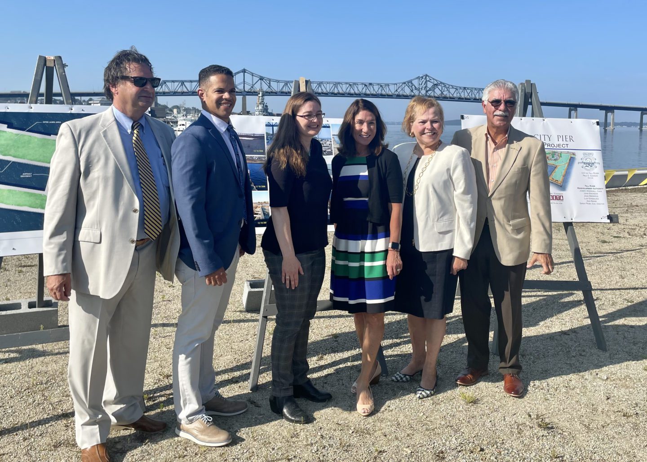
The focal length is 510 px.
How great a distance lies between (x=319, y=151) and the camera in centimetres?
277

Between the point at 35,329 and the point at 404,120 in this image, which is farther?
the point at 35,329

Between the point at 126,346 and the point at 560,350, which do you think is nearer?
the point at 126,346

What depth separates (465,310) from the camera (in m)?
3.29

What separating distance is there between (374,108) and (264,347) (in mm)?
2114

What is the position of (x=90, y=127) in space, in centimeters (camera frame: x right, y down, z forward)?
(-108, -48, 234)

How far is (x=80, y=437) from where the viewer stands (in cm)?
241

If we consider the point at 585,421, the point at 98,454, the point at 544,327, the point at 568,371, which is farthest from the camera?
the point at 544,327

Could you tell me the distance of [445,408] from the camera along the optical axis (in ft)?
9.67

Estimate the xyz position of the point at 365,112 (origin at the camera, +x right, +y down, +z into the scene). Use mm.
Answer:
(222, -634, 2695)

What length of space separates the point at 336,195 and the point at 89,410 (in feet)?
5.38

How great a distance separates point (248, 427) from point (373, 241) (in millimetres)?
1219

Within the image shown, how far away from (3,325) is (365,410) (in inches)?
104

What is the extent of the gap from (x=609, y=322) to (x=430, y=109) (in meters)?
2.90

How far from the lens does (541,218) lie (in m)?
3.11

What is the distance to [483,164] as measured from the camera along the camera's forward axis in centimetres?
310

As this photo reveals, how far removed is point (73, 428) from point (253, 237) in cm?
141

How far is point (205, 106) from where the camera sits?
2570mm

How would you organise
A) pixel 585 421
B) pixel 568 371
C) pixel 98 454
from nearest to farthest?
pixel 98 454, pixel 585 421, pixel 568 371

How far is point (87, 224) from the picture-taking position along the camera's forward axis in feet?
7.61

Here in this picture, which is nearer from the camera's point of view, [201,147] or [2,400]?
[201,147]

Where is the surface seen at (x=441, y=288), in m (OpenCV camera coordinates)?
(0.68, 0.33, 2.92)

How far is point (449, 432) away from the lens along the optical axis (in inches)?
106
